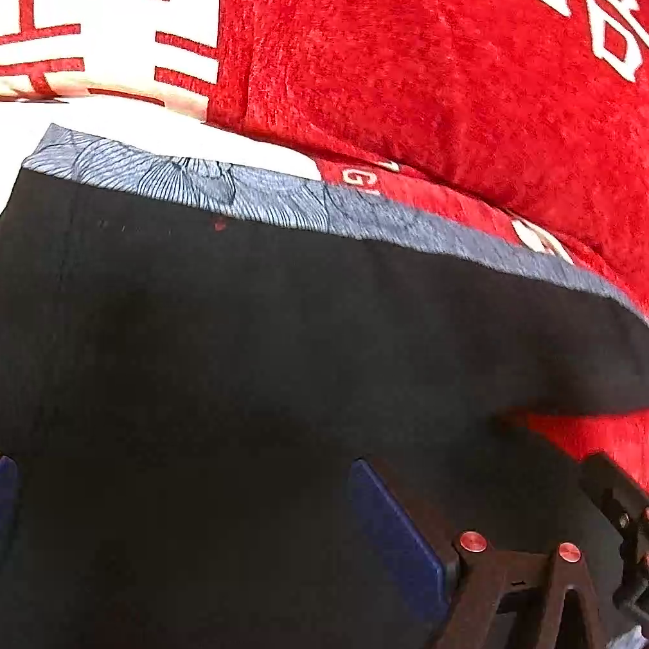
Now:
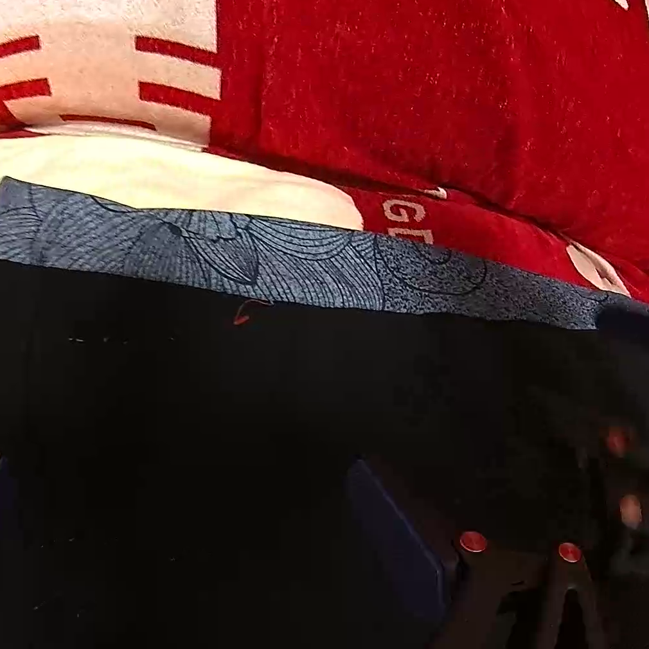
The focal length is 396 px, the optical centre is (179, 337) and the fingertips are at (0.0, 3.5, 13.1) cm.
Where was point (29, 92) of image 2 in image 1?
[66, 67]
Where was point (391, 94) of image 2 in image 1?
[349, 84]
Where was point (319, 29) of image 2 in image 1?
[296, 34]
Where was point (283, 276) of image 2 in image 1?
[252, 202]
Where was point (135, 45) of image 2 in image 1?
[155, 38]
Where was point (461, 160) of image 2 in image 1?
[407, 138]
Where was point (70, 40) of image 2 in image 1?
[105, 29]
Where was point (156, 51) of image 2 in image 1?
[170, 43]
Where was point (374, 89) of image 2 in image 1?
[336, 81]
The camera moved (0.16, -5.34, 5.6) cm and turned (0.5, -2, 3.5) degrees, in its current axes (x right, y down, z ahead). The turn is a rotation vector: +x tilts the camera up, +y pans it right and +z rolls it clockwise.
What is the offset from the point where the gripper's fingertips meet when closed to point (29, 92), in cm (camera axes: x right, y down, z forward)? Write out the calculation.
Same point in image 1: (66, 67)
Lens distortion: too large to triangulate
Depth by eye ≈ 21.0 cm
Right of the camera ≈ -9.9 cm
Down from the camera ≈ -16.1 cm
Offset = (right, down, depth) - fingertips = (-9.9, -16.1, 21.0) - (0.0, 3.5, 13.1) = (-9.9, -19.6, 7.9) cm
If I closed now, would that point be between the fingertips? no
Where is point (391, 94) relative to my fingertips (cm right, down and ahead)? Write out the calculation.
Same point in image 1: (349, 84)
Lens distortion: too large to triangulate
Depth by eye ≈ 16.8 cm
Right of the camera ≈ 11.9 cm
Down from the camera ≈ -13.7 cm
Offset = (right, down, depth) - fingertips = (11.9, -13.7, 16.8) - (0.0, 3.5, 13.1) = (11.9, -17.2, 3.7) cm
If I closed now, would that point be between the fingertips? no
